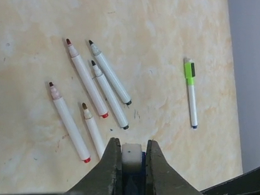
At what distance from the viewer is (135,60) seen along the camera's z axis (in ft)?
1.10

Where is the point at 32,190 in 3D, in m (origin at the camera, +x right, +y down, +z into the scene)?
(-0.084, 0.079, 0.229)

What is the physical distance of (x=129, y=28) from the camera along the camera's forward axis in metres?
0.33

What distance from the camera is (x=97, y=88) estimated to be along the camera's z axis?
0.29 meters

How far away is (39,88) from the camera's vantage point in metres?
0.24

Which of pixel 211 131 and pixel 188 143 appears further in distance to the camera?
pixel 211 131

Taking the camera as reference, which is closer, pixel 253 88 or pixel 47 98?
pixel 47 98

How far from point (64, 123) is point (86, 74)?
2.07 inches

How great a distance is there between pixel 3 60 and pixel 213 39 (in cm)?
40.8

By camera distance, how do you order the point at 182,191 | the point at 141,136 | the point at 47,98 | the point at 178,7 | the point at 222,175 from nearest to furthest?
the point at 182,191 < the point at 47,98 < the point at 141,136 < the point at 178,7 < the point at 222,175

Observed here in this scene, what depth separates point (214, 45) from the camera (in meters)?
0.52

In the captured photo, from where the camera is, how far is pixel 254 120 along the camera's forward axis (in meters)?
0.66

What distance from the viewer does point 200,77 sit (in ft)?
1.55

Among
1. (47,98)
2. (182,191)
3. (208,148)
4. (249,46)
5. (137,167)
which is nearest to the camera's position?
(182,191)

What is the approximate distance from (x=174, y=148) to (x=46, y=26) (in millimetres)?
256

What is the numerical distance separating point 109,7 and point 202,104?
25.7cm

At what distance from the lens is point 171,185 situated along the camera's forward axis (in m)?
0.08

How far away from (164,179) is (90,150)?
7.94 inches

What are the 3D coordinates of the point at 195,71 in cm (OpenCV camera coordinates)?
(10.4, -4.0, 43.0)

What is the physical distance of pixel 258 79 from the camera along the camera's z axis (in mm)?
630

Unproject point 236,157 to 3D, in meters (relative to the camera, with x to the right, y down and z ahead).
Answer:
(0.244, 0.138, 0.606)

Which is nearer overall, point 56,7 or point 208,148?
point 56,7

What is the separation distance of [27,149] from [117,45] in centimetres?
15.2
